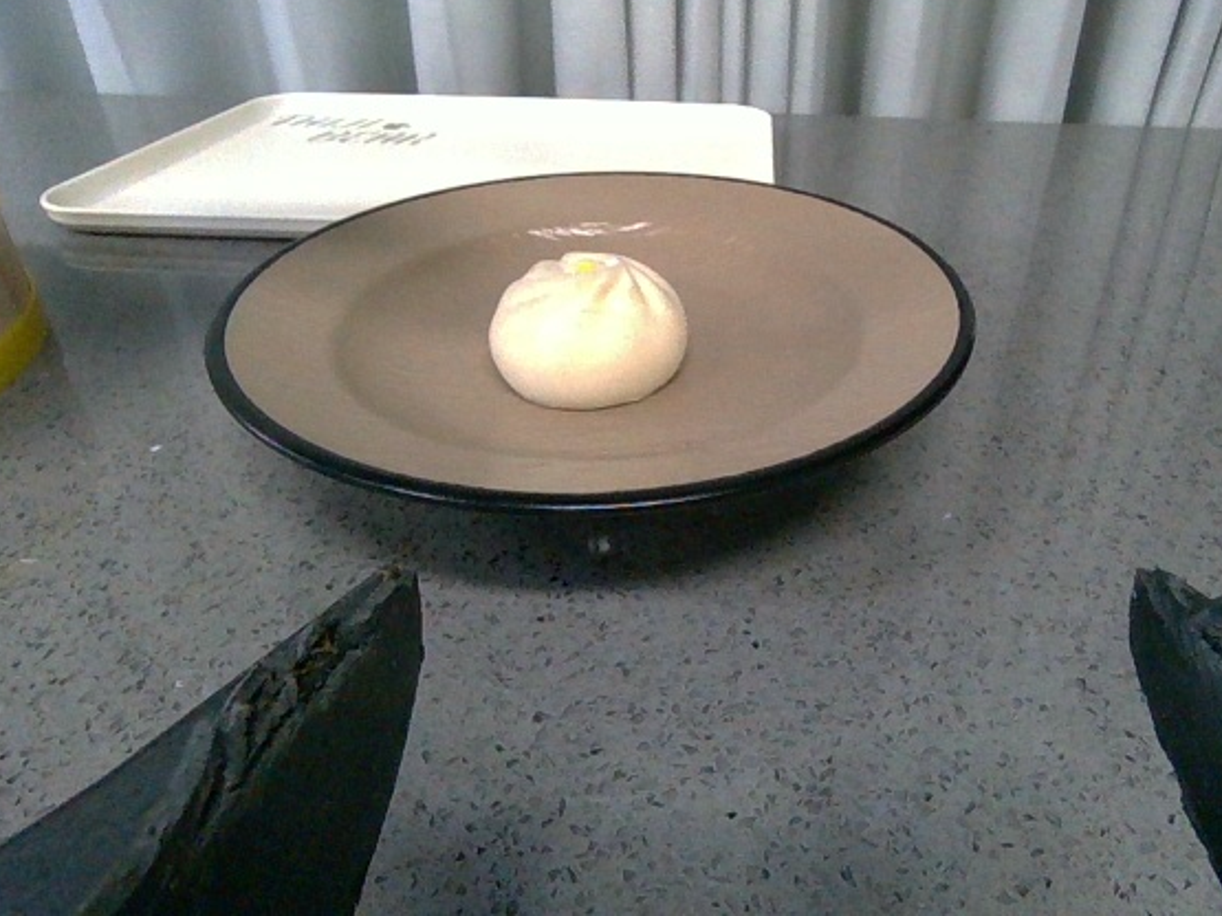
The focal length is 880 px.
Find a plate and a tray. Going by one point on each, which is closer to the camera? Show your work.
Plate: pixel (828, 320), depth ≈ 29.3 cm
Tray: pixel (280, 166), depth ≈ 53.8 cm
Depths: 29.3 < 53.8
Answer: plate
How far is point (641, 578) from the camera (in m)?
0.229
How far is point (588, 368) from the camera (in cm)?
24.4
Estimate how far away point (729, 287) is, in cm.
32.8
